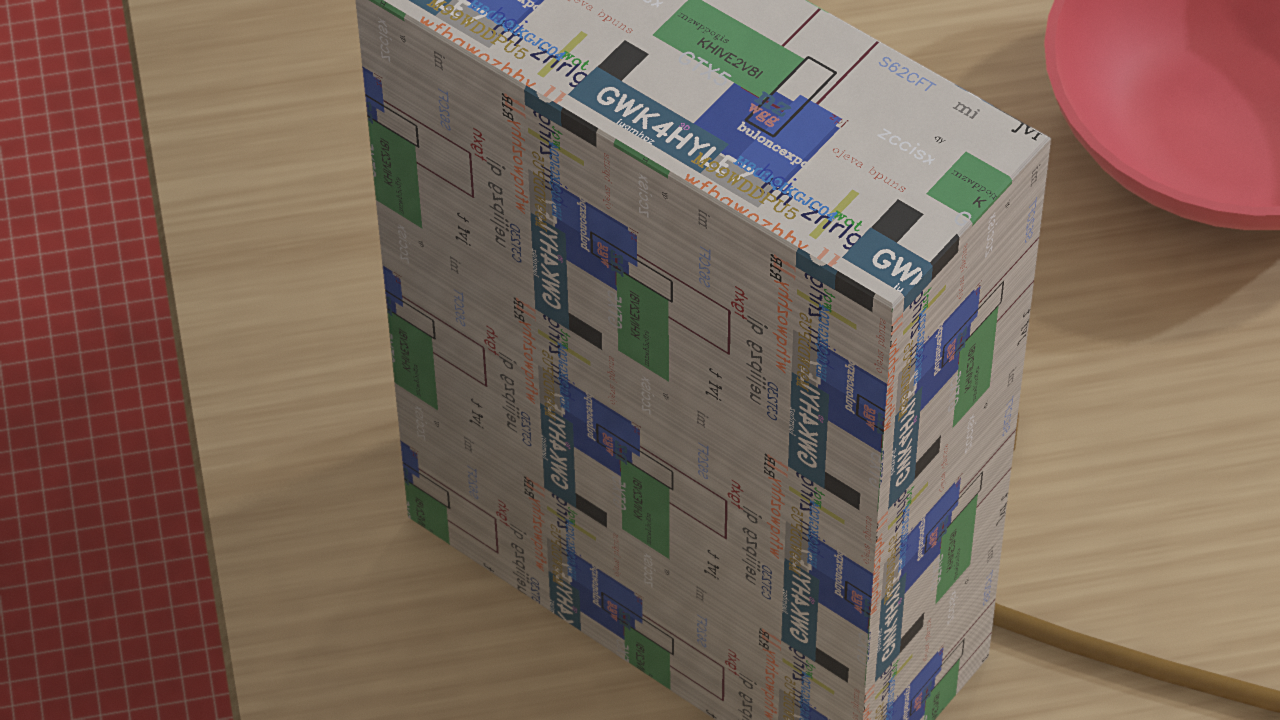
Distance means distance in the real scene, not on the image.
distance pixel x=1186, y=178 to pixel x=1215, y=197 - 0.01 m
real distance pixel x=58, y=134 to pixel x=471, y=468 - 1.05 m
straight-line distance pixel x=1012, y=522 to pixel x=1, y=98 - 1.09 m
